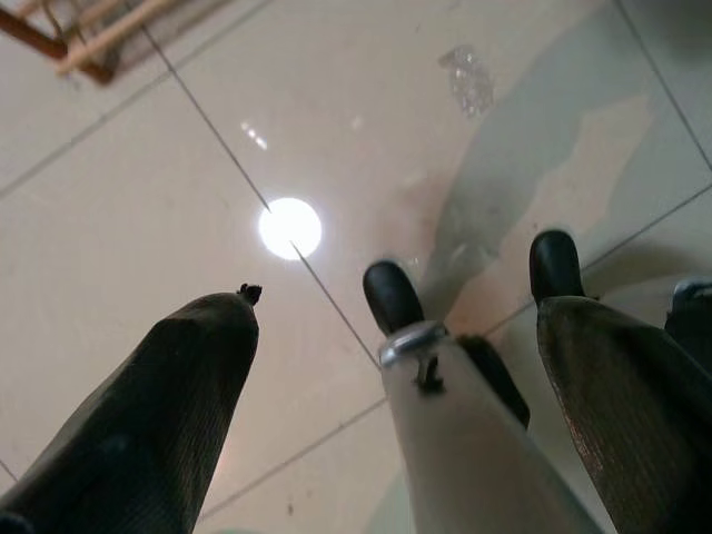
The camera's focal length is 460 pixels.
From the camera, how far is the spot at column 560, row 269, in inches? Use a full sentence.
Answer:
The camera is separated from the spot at column 560, row 269 by 23.1 inches.
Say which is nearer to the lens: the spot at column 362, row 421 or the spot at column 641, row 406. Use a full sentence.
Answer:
In the depth comparison of the spot at column 362, row 421 and the spot at column 641, row 406, the closer one is the spot at column 641, row 406.
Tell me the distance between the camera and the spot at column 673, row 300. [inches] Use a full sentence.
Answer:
Seen from the camera, the spot at column 673, row 300 lies at a depth of 18.4 inches.
